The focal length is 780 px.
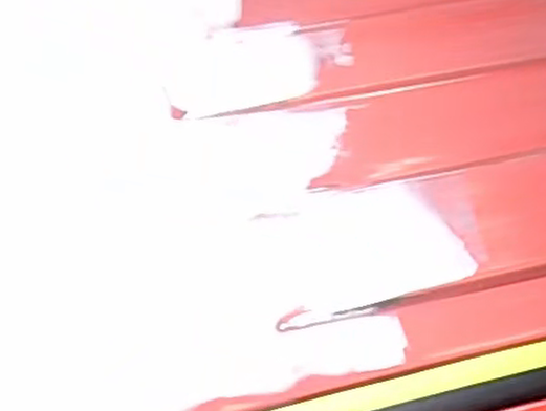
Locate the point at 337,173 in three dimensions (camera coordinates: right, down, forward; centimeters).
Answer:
(5.2, -2.5, 62.2)

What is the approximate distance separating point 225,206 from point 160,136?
96 mm

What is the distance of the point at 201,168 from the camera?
63.2 centimetres

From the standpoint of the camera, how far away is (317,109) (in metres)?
0.68

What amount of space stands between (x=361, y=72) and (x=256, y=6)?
0.466ft

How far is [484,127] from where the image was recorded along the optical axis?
63.7 cm

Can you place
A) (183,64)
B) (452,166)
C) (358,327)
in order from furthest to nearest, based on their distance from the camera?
(183,64)
(452,166)
(358,327)

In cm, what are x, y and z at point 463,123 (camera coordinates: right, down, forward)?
(15.7, -6.7, 64.1)

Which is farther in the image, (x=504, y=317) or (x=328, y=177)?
(x=328, y=177)

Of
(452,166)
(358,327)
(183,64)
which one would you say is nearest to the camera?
(358,327)

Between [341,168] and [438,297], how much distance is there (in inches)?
5.46

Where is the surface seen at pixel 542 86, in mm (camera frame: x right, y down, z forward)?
(231, -102, 671)

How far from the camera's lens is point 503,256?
55.9 centimetres

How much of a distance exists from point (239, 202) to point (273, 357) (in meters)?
0.13

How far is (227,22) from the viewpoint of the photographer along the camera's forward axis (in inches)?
30.31

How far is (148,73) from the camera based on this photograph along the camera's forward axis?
70.8 centimetres

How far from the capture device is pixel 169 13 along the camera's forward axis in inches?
30.80

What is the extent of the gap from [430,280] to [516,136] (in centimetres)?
15.7

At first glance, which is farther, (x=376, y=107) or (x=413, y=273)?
(x=376, y=107)

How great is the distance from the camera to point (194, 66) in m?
0.72

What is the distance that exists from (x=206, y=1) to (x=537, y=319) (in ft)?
1.51

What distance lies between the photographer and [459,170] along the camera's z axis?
0.61 meters

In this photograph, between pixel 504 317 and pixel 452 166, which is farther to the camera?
pixel 452 166
